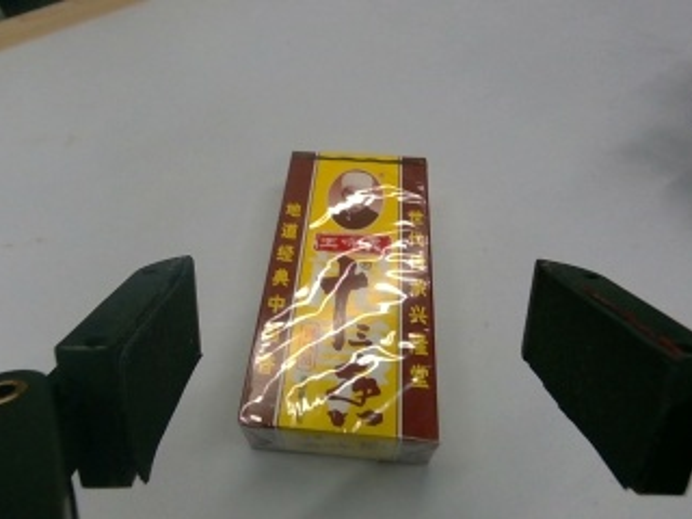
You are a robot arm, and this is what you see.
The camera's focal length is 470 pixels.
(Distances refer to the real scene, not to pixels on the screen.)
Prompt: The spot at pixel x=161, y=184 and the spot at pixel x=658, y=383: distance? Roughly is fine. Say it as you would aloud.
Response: eight inches

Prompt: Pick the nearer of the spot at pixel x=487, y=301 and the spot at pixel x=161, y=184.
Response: the spot at pixel x=487, y=301

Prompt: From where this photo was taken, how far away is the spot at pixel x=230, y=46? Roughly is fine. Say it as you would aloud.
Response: twelve inches

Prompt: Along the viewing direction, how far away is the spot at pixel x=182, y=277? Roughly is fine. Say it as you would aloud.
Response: three inches

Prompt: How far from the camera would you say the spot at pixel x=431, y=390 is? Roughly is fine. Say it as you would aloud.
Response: six inches

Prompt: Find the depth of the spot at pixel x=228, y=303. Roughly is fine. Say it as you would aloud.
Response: seven inches

